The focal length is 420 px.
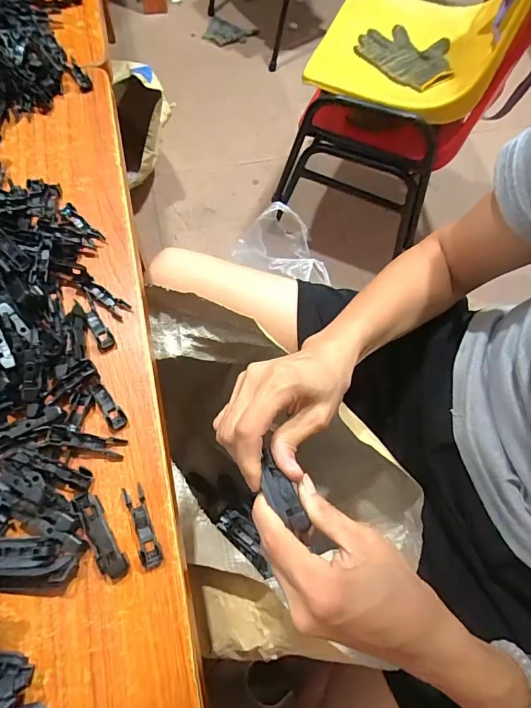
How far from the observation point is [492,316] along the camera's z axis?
0.424 metres

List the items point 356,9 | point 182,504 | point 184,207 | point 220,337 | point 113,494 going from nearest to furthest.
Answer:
point 113,494
point 182,504
point 220,337
point 356,9
point 184,207

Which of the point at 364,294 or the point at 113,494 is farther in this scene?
the point at 364,294

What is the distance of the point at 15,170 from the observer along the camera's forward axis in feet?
1.332

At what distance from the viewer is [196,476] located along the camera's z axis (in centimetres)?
70.0

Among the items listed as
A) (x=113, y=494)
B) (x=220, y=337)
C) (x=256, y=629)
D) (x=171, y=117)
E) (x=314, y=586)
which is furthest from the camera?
(x=171, y=117)

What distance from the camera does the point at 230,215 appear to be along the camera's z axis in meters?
1.211

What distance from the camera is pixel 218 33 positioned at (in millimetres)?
1553

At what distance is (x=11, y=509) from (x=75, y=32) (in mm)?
537

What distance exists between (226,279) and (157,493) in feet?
0.855

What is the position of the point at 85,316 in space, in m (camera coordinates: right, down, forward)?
(-0.150, -0.031, 0.343)

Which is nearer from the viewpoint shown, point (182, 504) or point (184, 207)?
point (182, 504)

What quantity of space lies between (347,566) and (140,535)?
0.142m

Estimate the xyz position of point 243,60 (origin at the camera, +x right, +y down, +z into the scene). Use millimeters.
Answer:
(-83, -1059, 1526)

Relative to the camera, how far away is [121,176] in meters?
0.417

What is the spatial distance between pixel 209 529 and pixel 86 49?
0.549 m

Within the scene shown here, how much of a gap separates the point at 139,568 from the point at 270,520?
0.107 metres

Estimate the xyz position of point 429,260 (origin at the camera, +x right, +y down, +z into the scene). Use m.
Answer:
(0.153, -0.087, 0.399)

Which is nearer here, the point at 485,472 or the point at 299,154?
the point at 485,472

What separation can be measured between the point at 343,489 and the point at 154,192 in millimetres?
1025

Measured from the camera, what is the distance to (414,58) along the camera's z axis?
887 millimetres

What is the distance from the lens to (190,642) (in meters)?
0.266

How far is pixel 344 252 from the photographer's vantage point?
116.0 cm
